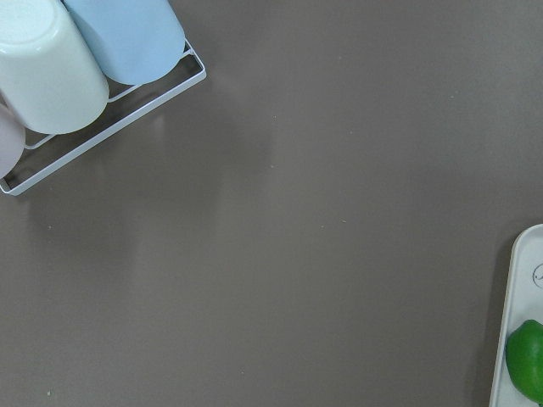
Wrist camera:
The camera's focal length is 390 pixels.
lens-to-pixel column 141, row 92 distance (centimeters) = 40.0
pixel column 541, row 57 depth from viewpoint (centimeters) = 42.4
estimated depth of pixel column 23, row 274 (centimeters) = 37.4
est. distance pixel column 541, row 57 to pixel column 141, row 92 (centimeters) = 42.7
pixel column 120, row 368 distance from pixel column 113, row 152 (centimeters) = 20.7
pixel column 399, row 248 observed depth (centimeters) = 39.1
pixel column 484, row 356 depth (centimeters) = 38.1
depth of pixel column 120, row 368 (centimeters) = 36.7
